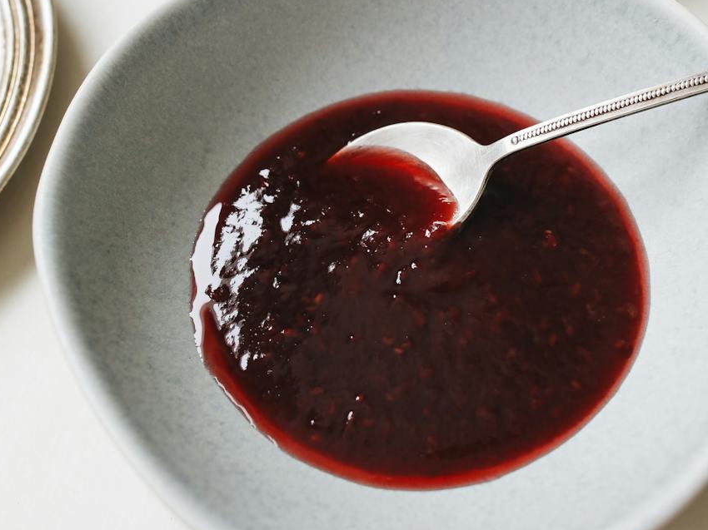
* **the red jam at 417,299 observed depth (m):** 0.317
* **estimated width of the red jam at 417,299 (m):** 0.089
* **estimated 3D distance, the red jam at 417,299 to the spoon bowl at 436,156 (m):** 0.034
